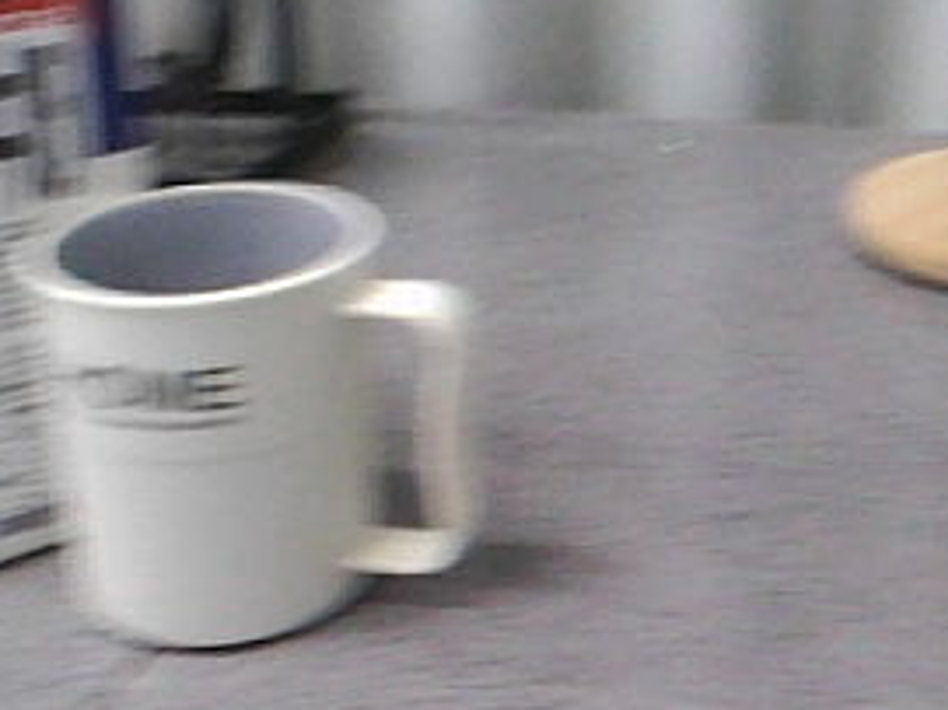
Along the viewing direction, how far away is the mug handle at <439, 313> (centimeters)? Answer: 41
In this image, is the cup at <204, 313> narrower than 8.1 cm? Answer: No
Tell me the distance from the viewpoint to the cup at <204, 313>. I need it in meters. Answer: 0.39
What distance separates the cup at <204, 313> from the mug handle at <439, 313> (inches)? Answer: 2
